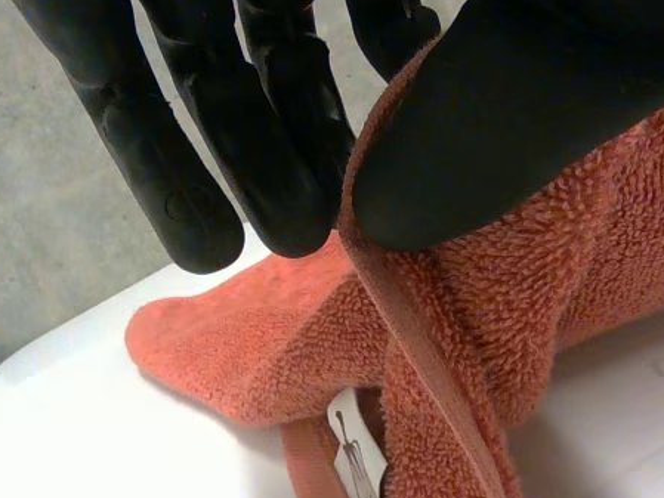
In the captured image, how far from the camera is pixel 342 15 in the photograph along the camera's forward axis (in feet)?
2.048

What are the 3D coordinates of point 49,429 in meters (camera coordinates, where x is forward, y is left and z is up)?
(0.371, 0.179, -0.115)

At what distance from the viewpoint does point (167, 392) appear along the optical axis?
1.087 feet

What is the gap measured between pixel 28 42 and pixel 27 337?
1.000 feet

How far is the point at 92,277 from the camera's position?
0.639 m

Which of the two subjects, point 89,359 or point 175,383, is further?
point 89,359

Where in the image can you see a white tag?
[360,473]

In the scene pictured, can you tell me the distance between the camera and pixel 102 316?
1.896 ft

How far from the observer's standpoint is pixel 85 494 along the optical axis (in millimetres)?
271

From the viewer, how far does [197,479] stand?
23.6 cm

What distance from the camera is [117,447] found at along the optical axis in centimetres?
29.9

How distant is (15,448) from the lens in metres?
0.370

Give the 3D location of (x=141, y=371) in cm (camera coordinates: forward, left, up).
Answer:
(37.9, 12.3, -8.0)

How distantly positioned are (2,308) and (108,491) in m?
0.445

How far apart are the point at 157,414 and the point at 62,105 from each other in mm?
405

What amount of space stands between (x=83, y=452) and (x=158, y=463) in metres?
0.076
